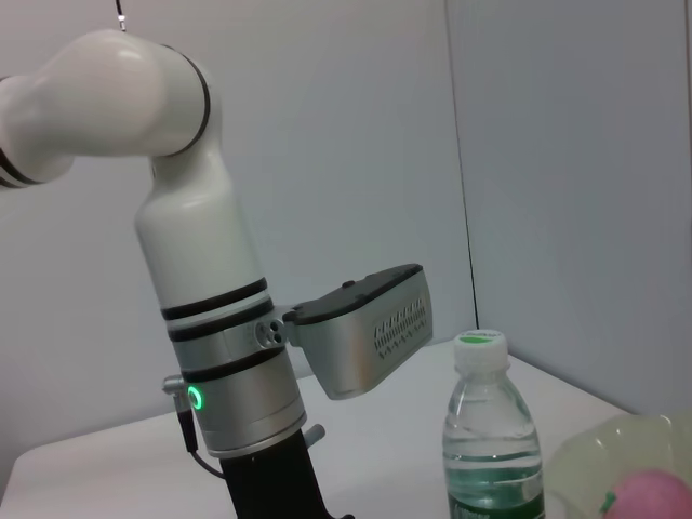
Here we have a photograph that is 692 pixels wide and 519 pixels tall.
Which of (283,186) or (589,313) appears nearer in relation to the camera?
(589,313)

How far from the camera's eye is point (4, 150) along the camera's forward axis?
0.331 m

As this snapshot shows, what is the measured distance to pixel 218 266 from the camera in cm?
33.5

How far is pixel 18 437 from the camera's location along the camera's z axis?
76.9 centimetres

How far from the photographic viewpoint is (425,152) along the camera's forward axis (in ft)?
2.907

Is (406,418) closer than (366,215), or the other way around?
(406,418)

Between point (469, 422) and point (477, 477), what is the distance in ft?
0.106

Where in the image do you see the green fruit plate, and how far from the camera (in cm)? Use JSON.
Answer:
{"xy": [607, 453], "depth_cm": 51.4}

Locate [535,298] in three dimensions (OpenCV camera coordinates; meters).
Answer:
(0.220, 0.046, 0.792)

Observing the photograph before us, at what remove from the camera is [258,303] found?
34.3cm

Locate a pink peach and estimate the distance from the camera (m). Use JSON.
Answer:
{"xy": [653, 495], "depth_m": 0.427}

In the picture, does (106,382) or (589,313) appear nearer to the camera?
(589,313)

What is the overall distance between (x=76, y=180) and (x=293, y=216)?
0.842 feet

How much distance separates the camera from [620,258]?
24.91 inches

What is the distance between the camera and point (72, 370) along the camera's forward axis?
0.779 metres

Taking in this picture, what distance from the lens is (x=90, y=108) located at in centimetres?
29.9

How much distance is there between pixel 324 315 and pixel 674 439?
35.9 centimetres

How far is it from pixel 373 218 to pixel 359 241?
36 millimetres

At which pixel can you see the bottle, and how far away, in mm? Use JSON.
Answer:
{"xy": [491, 434], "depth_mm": 391}

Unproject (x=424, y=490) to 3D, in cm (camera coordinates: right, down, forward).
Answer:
(6.2, 20.0, 57.2)
